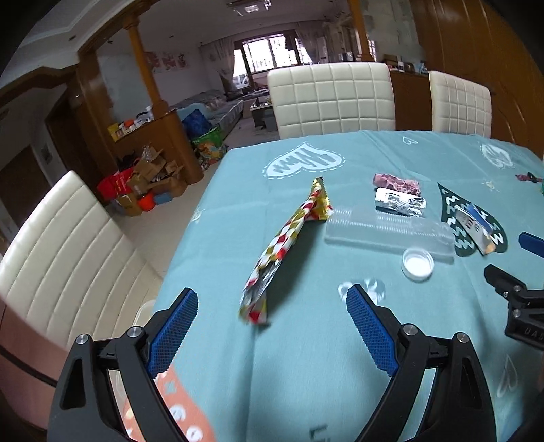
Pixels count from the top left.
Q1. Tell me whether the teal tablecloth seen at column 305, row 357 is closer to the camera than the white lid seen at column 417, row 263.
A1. Yes.

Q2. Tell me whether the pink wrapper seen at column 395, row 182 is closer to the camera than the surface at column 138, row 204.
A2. Yes.

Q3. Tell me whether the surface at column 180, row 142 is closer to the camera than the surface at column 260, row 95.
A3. Yes.

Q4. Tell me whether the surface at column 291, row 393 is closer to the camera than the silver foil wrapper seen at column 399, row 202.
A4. Yes.

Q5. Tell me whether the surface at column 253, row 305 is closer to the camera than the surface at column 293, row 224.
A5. Yes.

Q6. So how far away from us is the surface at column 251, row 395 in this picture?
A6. ~14.6cm.

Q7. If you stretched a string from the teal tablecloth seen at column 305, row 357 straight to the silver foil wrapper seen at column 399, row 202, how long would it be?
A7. ~22.4cm.

